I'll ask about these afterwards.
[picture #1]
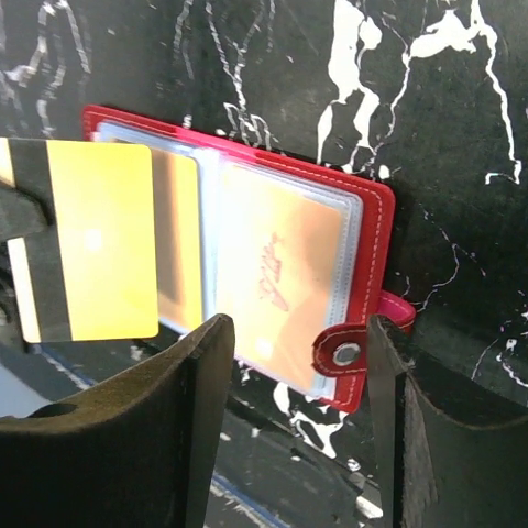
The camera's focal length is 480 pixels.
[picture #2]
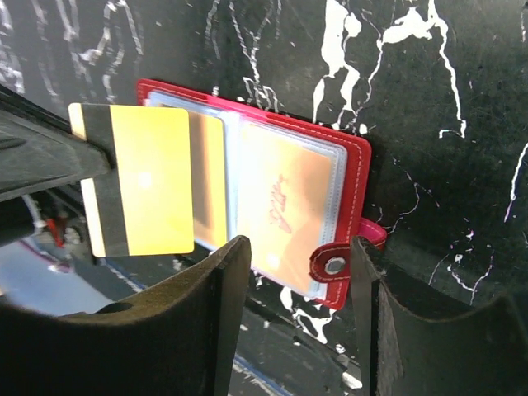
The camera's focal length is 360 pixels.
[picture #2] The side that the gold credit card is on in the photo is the left.
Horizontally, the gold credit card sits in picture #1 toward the left.
